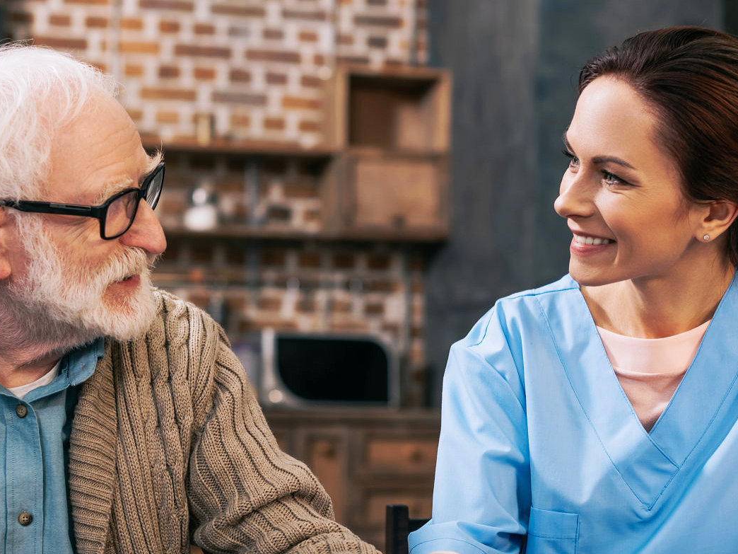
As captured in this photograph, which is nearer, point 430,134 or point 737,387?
point 737,387

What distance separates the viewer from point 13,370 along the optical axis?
139 centimetres

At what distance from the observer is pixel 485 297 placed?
153 inches

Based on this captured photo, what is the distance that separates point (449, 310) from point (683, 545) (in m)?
3.01

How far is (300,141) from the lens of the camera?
458 cm

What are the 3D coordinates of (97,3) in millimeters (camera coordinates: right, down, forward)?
(-1143, -1147, 4401)

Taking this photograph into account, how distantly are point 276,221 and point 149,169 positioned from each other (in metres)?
3.15

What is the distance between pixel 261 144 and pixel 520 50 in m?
1.20

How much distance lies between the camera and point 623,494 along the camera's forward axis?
52.3 inches

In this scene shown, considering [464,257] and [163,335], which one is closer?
[163,335]

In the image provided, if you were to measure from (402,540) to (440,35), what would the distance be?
12.0ft

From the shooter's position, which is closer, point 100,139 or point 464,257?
point 100,139

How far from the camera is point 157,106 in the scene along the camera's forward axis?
14.6ft

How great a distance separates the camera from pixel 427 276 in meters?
4.65

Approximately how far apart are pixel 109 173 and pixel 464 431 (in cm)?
57

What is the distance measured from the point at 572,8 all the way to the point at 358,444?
167cm

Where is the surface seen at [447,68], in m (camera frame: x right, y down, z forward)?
(0.34, -0.89, 4.51)

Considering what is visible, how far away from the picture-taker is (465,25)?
4277 millimetres

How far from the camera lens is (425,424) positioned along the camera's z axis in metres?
3.83

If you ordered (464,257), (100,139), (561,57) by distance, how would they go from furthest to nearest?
1. (464,257)
2. (561,57)
3. (100,139)

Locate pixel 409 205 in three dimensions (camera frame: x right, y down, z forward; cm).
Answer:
(17, -29, 431)

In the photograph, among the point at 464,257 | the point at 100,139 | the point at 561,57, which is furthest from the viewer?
the point at 464,257

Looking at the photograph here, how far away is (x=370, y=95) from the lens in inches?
179
